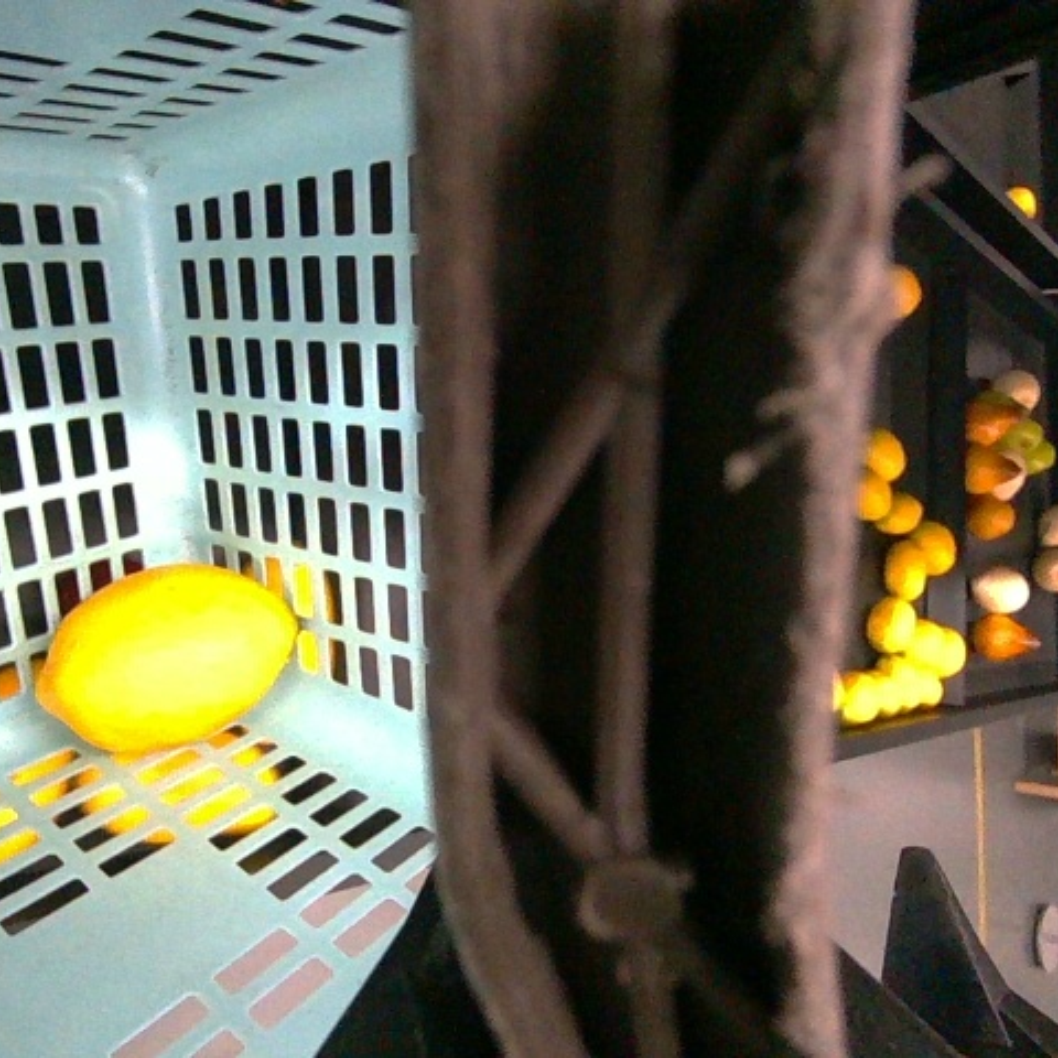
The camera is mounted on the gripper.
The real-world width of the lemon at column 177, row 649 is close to 8 cm.
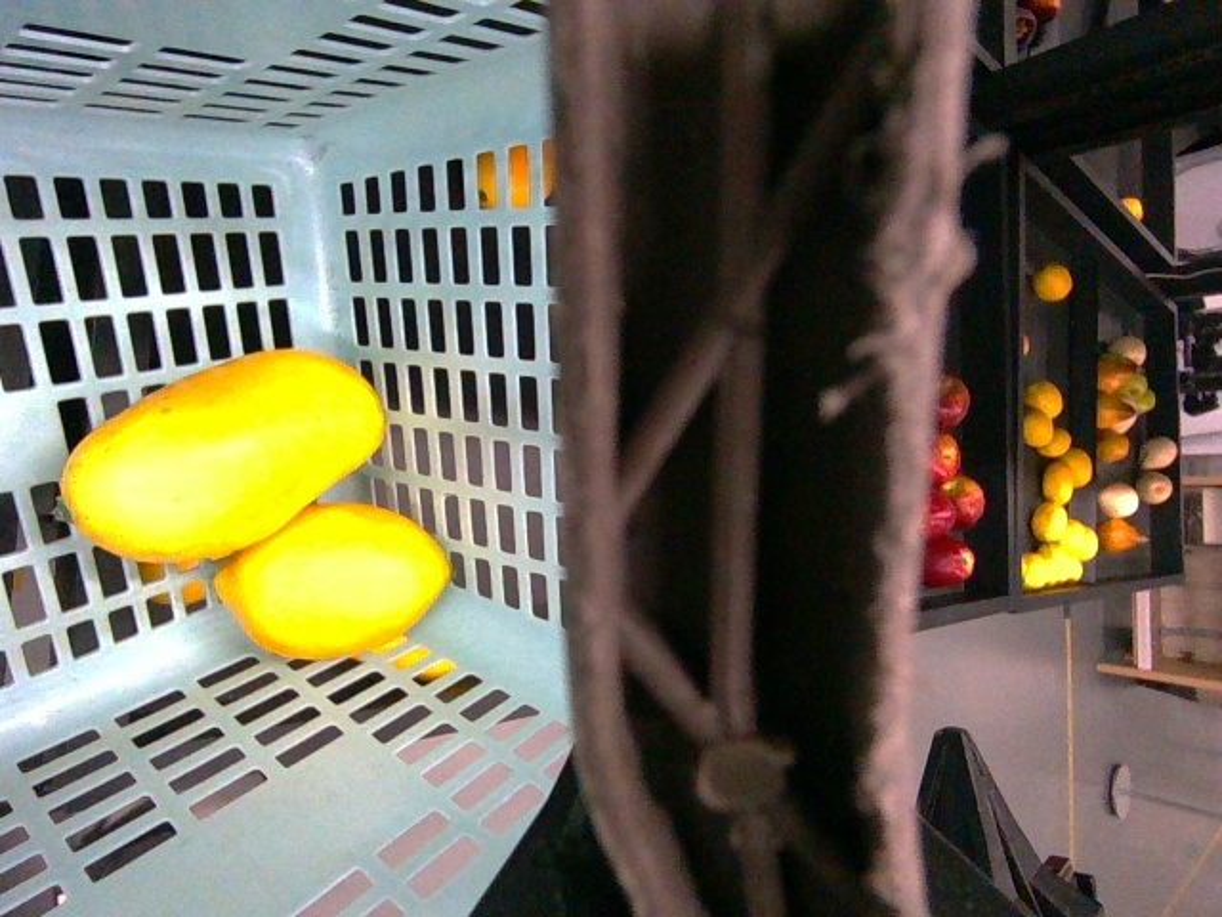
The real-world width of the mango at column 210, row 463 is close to 6 cm.
